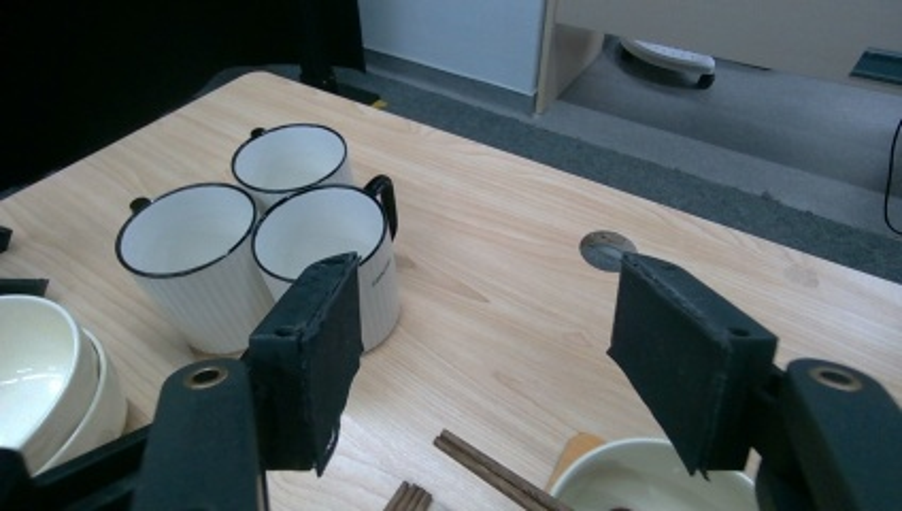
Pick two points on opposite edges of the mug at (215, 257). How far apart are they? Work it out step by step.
Actual span ~ 7.9 cm
Opposite edges: (160, 305), (256, 222)
Span in pixels = sqrt((256 - 160)**2 + (305 - 222)**2) = 127 px
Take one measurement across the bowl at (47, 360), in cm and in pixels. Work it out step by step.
Actual span ~ 8.8 cm
Opposite edges: (48, 301), (48, 458)
Span in pixels = 458 - 301 = 157 px
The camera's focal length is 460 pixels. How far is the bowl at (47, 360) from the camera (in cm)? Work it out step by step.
Depth = focal length * actual span / span in pixels = 460 * 8.8 / 157 = 25.8 cm
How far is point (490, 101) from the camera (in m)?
1.71
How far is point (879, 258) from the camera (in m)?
1.16
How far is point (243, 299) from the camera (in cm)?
30.7
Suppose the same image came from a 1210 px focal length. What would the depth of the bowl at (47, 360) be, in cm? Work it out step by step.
Depth = focal length * actual span / span in pixels = 1210 * 8.8 / 157 = 67.8 cm
